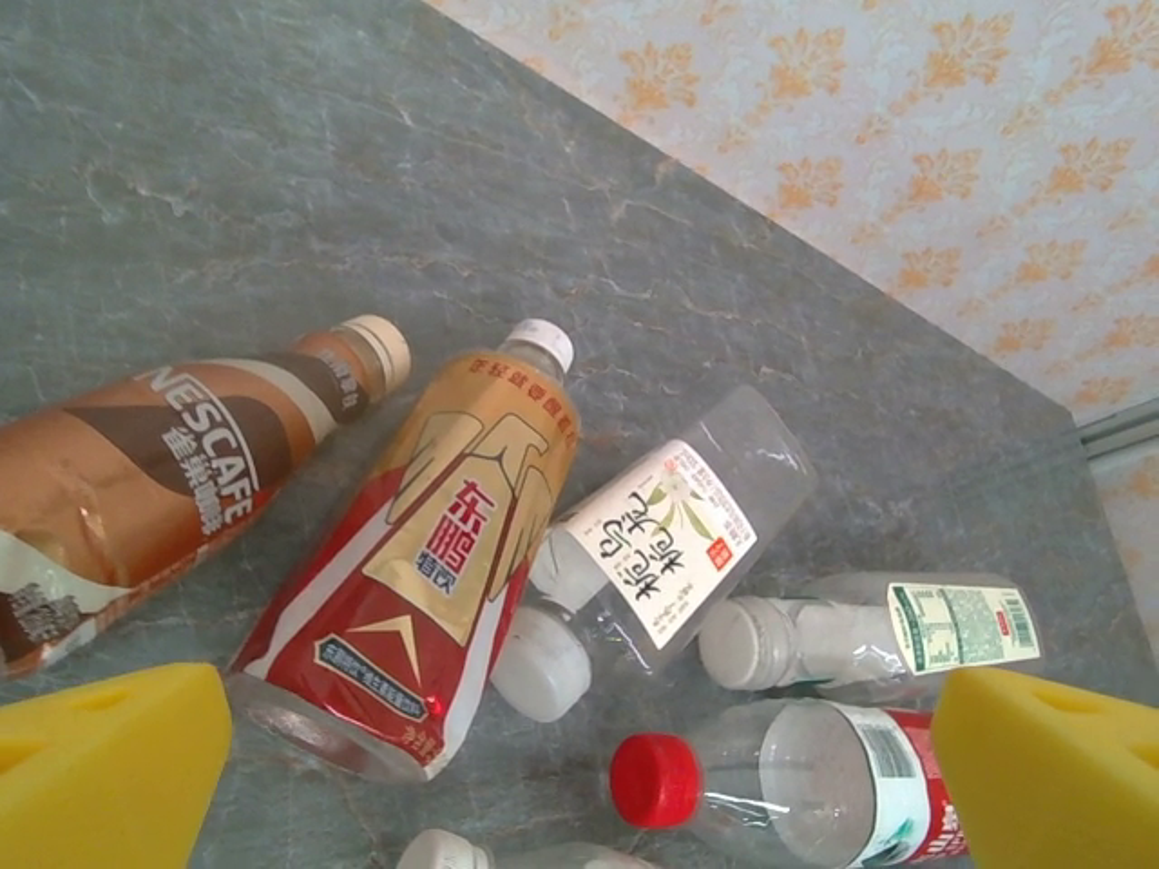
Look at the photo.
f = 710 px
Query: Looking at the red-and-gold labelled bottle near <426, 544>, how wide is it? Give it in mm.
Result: 62 mm.
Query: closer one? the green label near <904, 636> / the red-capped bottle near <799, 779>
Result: The red-capped bottle.
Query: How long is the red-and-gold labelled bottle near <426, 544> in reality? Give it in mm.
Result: 183 mm.
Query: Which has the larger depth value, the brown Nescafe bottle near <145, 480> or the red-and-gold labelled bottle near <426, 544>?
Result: The red-and-gold labelled bottle.
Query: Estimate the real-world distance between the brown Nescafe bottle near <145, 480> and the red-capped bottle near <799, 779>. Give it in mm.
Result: 254 mm.
